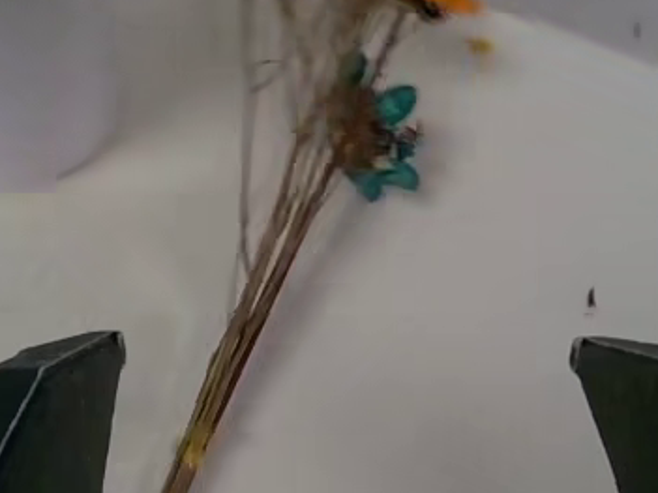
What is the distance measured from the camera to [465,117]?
0.907 feet

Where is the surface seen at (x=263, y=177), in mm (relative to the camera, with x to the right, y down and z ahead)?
(-22, -23, 252)

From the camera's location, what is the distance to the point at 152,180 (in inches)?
9.73

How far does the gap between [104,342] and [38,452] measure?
0.093 feet

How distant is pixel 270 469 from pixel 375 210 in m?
0.094

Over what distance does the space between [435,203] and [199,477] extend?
120 mm

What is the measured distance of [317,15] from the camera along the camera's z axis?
28.9cm

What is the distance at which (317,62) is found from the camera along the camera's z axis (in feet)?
0.915

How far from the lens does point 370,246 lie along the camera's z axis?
0.245 meters

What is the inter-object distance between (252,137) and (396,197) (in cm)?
5.4

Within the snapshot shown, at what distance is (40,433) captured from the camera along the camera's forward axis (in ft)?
0.230

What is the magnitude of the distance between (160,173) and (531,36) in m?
0.157

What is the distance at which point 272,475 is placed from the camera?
203 mm

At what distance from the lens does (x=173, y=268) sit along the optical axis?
0.761 feet

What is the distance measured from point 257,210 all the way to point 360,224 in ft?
0.113

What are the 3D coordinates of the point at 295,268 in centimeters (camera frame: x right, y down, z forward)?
(-1.1, 0.7, 23.7)

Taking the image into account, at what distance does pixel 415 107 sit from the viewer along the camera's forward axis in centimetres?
27.5

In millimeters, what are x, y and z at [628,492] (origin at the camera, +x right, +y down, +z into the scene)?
(37, 30, 91)
